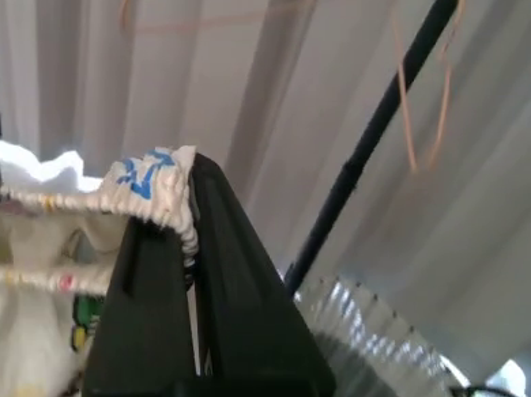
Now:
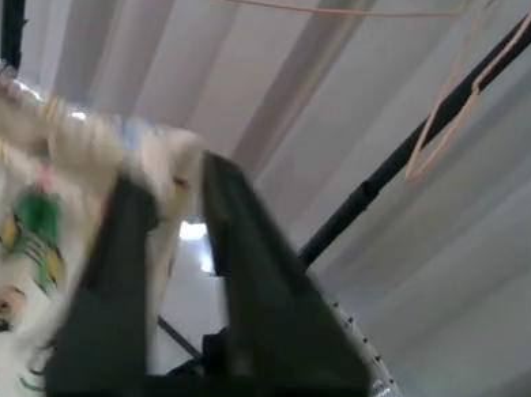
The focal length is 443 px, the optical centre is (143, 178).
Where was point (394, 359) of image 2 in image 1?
[432, 326]
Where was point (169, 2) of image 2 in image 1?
[129, 33]
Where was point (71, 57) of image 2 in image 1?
[50, 105]
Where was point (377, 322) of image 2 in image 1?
[407, 294]
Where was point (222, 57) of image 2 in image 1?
[192, 73]
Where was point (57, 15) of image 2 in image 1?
[28, 69]
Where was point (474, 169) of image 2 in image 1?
[458, 124]
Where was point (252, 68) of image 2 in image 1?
[222, 77]
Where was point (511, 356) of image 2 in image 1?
out of view
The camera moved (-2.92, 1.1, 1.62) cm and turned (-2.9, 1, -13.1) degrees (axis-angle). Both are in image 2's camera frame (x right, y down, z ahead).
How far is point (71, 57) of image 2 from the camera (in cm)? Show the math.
In image 1: (50, 105)
Lens distortion: small
Without the rotation = (50, 105) rotated by (2.9, -1, 13.1) degrees = (63, 61)
Parallax in x = 63 - 71 = -8 px, too small to triangulate
Estimated depth: about 140.8 cm
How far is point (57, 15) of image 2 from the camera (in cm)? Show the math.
In image 1: (28, 69)
Lens distortion: small
Without the rotation = (28, 69) rotated by (2.9, -1, 13.1) degrees = (49, 20)
Parallax in x = 49 - 57 = -8 px, too small to triangulate
Estimated depth: about 133.8 cm
